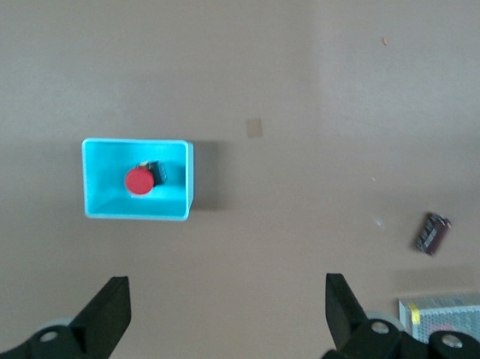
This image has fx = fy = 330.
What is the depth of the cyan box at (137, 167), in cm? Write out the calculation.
Real span ≈ 12.2 cm
Edge pixels: (136, 219), (138, 139)
Span in the image = √((138 − 136)² + (219 − 139)²) = 80 px
Depth = focal length × real span ÷ span in the image = 330 × 12.2 ÷ 80 = 50.3 cm
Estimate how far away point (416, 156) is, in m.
0.505
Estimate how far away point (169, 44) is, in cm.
49.1
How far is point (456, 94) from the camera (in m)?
0.491
